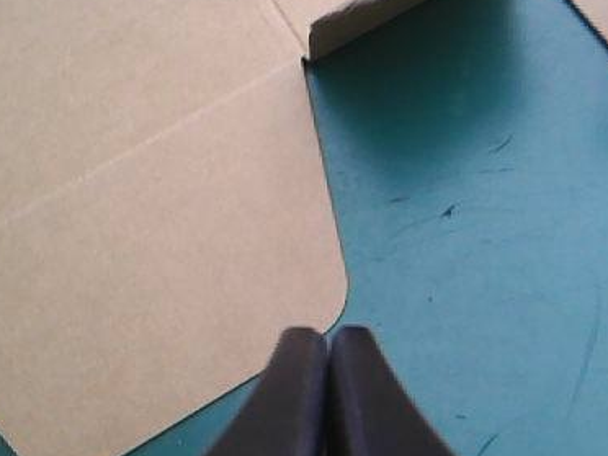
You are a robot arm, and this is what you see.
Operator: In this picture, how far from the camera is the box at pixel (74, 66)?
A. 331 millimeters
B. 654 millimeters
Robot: A
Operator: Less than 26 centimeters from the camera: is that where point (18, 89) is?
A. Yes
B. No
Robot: B
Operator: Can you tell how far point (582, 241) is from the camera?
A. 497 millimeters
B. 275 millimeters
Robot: B
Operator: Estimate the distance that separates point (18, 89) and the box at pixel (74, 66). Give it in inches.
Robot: 1.0 inches.
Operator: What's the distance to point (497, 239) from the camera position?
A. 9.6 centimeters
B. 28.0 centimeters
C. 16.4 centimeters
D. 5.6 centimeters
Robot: B
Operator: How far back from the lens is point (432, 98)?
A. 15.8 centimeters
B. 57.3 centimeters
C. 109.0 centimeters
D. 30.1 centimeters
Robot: D
